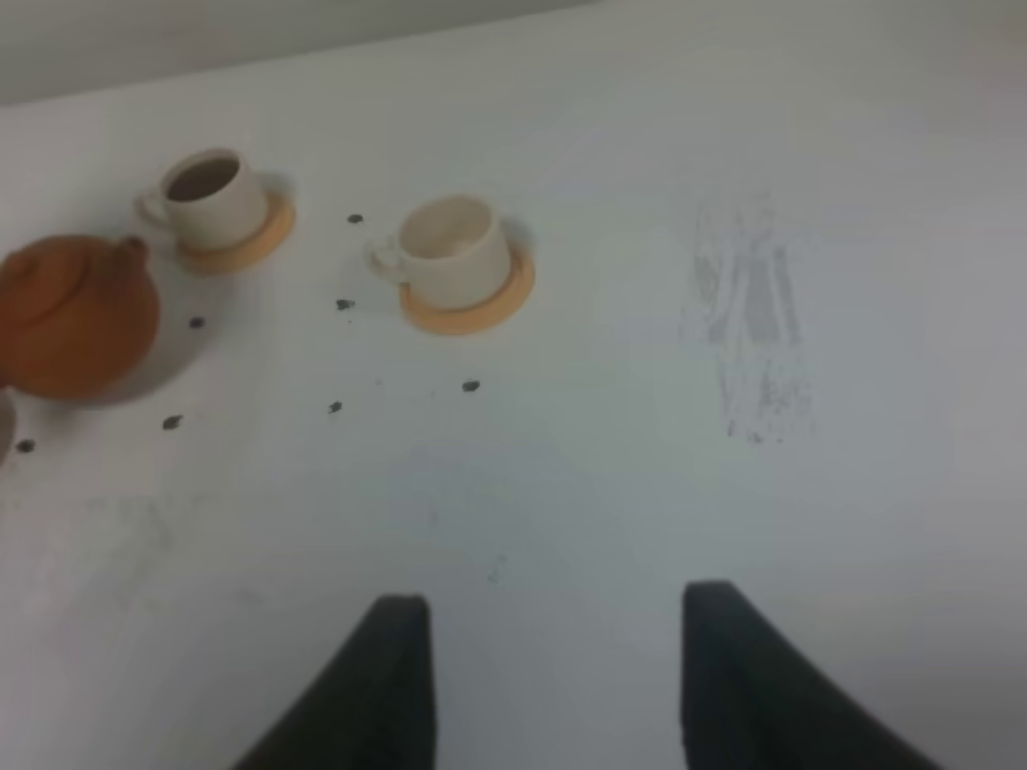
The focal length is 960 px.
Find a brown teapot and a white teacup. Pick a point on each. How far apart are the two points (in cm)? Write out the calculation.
Brown teapot: at (81, 305), depth ≈ 44.5 cm
White teacup: at (451, 252), depth ≈ 52.1 cm
Gap across the image ≈ 16.8 cm
Depth gap = 52.1 − 44.5 = 7.6 cm
Straight-line distance = √(gap across the image² + depth gap²) = √(16.8² + 7.6²) = 18.4 cm
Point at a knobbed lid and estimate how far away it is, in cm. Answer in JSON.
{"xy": [44, 273], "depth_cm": 45.1}
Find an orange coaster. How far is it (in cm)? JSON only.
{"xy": [209, 263], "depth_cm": 57.6}
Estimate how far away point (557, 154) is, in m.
0.585
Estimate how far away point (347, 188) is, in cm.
60.7
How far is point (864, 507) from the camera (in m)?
0.390
